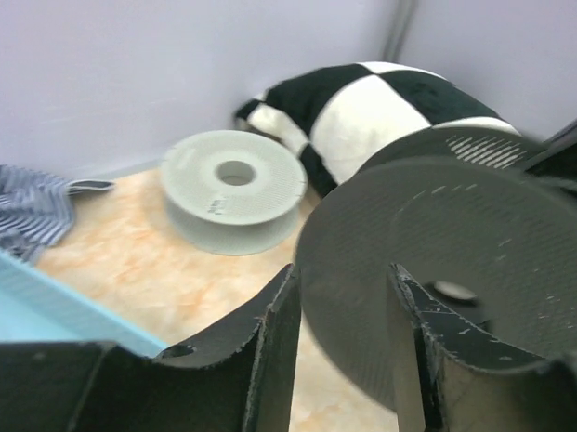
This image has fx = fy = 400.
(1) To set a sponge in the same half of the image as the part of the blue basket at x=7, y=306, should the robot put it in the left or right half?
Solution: left
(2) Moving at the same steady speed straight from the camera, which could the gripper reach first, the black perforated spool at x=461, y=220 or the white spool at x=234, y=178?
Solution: the black perforated spool
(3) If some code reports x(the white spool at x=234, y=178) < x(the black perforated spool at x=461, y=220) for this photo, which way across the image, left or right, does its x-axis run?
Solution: right
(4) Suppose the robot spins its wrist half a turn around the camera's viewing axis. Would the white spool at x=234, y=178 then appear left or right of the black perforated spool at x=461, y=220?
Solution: right
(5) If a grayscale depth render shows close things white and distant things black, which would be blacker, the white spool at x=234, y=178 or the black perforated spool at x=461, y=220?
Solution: the white spool
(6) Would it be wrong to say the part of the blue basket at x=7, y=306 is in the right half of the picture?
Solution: yes
